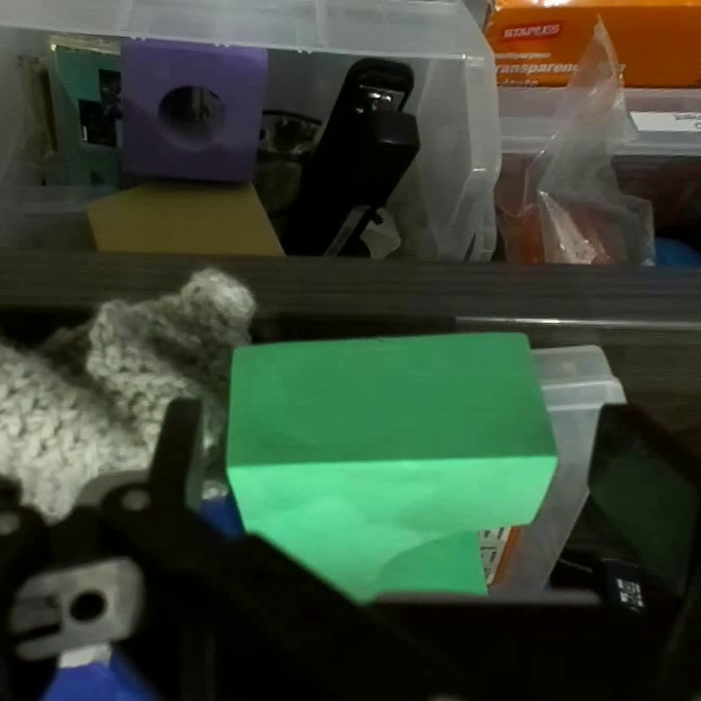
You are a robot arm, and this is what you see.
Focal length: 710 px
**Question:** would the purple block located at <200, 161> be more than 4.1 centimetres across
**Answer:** yep

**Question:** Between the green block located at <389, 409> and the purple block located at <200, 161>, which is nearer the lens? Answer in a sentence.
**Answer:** Depth-wise, of the purple block located at <200, 161> and the green block located at <389, 409>, the nearer is the green block.

